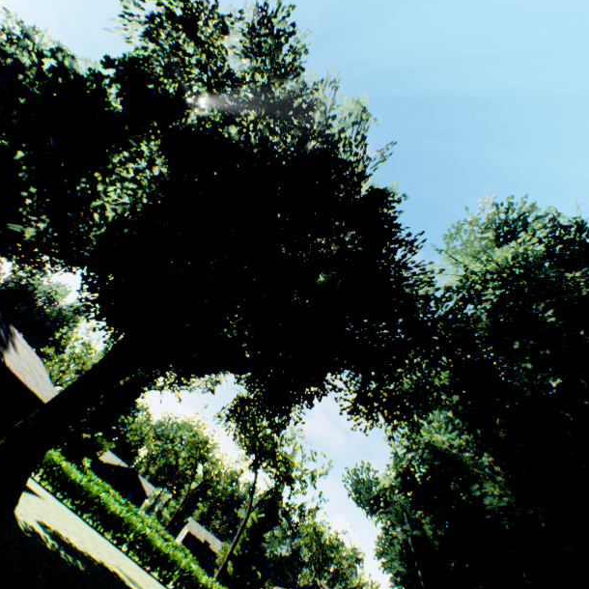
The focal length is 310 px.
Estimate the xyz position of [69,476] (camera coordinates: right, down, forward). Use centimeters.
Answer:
(-1754, 1418, 2472)

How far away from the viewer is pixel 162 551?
24.2 meters

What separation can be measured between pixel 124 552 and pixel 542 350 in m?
30.3

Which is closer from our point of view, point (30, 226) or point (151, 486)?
point (30, 226)

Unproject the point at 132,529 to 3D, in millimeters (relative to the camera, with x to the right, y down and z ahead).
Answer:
(-12485, 18220, 24554)

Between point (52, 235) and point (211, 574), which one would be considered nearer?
point (52, 235)

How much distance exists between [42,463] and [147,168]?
25.1 meters

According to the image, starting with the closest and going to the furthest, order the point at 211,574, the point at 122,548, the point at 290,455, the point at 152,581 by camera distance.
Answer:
the point at 152,581 < the point at 122,548 < the point at 290,455 < the point at 211,574

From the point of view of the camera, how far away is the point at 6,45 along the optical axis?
81.2 ft

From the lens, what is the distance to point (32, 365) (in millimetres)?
21898

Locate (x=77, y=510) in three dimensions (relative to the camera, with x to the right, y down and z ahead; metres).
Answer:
(-16.28, 16.24, 23.90)

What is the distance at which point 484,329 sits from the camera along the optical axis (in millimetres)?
19676

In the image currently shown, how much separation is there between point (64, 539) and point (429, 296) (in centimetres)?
2303

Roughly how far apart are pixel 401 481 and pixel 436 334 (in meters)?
16.6

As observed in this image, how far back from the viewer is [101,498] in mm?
24861

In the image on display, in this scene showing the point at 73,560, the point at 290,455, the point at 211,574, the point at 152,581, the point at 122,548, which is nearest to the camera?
the point at 73,560

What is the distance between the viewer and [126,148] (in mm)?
11683

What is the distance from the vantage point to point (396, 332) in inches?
801

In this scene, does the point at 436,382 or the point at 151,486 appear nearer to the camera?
the point at 436,382

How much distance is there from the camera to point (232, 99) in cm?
1363

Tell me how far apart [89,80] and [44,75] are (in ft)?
5.12

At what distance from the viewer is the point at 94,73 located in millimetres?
11688

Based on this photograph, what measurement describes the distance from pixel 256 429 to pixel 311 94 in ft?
134
